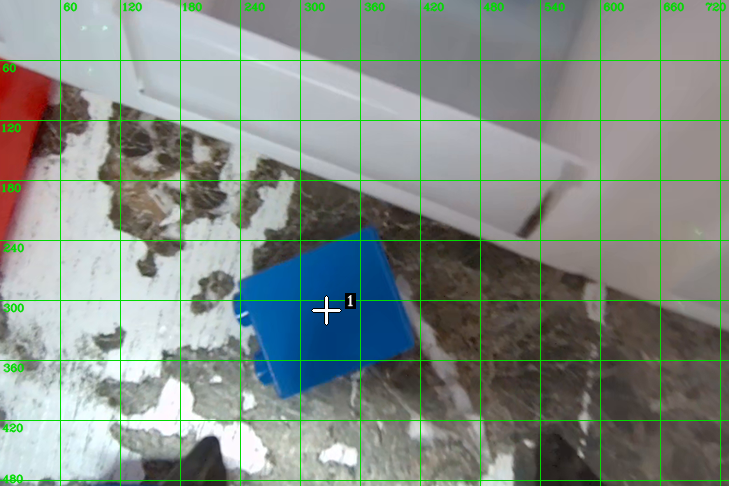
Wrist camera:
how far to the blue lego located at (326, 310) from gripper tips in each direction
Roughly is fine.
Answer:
Left 1 centimeter, up 1 centimeter and forward 4 centimeters
